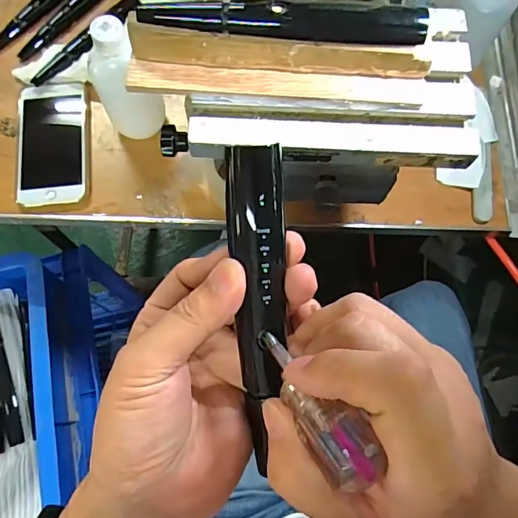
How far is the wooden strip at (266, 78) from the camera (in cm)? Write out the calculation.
Opposite edges: (132, 56), (423, 90)
Real span across the line of sight ≈ 18.9 cm
Apparent span = sqrt((423 - 132)^2 + (90 - 56)^2) = 293 px
Focal length ≈ 460 px
Depth = focal length * real span / apparent span = 460 * 18.9 / 293 = 29.7 cm
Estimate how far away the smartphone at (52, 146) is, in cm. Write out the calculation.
Opposite edges: (54, 84), (54, 204)
Real span across the line of sight ≈ 14.1 cm
Apparent span = 204 - 84 = 120 px
Depth = focal length * real span / apparent span = 460 * 14.1 / 120 = 54.0 cm
